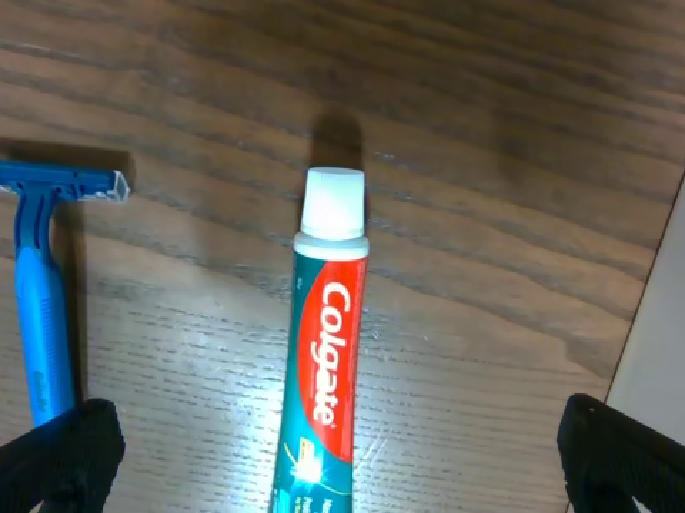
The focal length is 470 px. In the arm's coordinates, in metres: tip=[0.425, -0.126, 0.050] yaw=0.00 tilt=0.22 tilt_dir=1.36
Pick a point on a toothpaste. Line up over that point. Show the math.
Toothpaste: at (328, 342)
Going straight down, the gripper lands at: (319, 344)
Gap right in the picture ≈ 0.003 m
Gap up in the picture ≈ 0.001 m
Picture right, in the arm's axes = (cos(yaw), sin(yaw)) = (cos(0.00), sin(0.00)) = (1.000, 0.000)
Picture up, in the arm's axes = (-sin(yaw), cos(yaw)) = (0.000, 1.000)
Move = gap right × picture right + gap up × picture up = 0.003 × (1.000, 0.000) + 0.001 × (0.000, 1.000) = (0.003, 0.001) m
Goal = tip + move = (0.425, -0.126) + (0.003, 0.001) = (0.428, -0.125) m
Length of the move = √(0.003² + 0.001²) = 0.003 m
Lined up already (within 0.02 m)? 0.003 < 0.02, so yes
